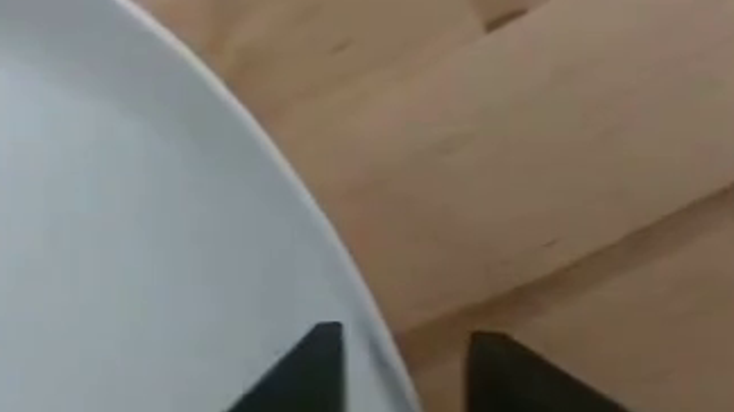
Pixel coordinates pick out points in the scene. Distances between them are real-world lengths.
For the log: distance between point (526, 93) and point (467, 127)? 1.3 centimeters.
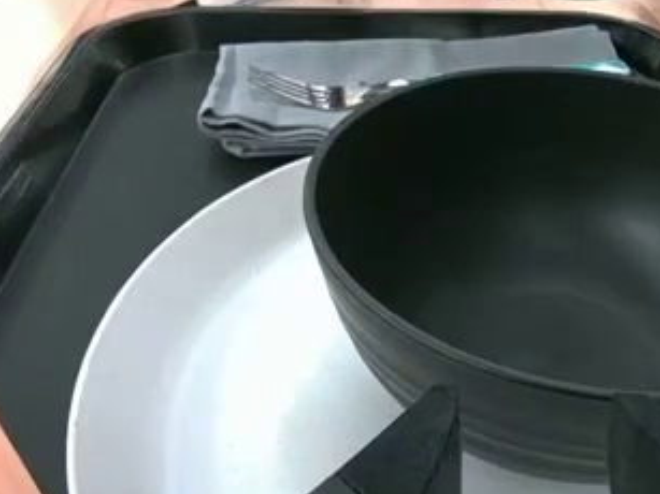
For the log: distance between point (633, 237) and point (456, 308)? 6.7 centimeters.
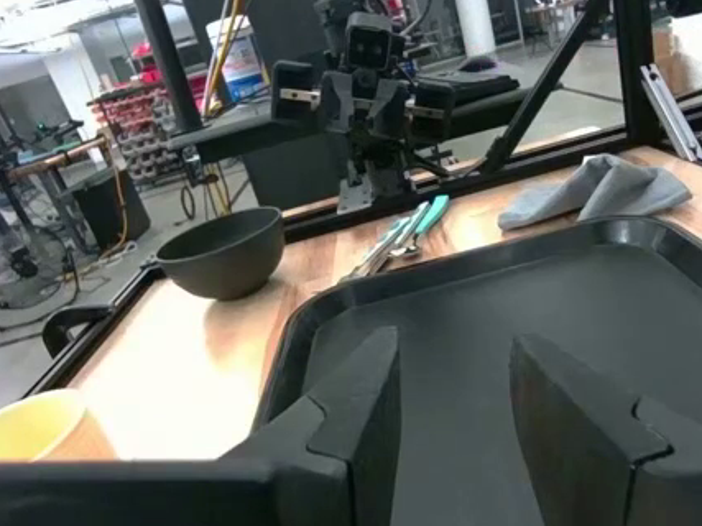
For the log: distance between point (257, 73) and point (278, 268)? 95.0 centimeters.
